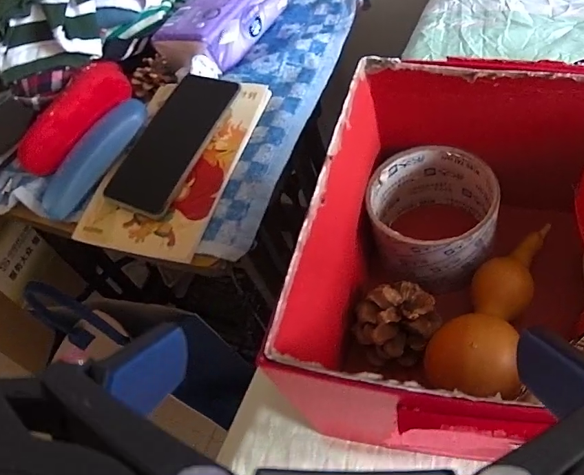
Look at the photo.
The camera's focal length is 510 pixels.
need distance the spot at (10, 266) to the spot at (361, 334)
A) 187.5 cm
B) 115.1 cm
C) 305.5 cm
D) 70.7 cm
B
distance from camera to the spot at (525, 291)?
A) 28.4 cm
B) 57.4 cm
A
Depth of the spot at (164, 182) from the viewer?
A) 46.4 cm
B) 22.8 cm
A
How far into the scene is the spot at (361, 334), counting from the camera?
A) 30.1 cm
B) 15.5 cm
A
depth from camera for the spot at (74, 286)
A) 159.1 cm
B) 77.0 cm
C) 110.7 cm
C
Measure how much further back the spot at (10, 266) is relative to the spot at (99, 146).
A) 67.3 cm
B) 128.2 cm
A
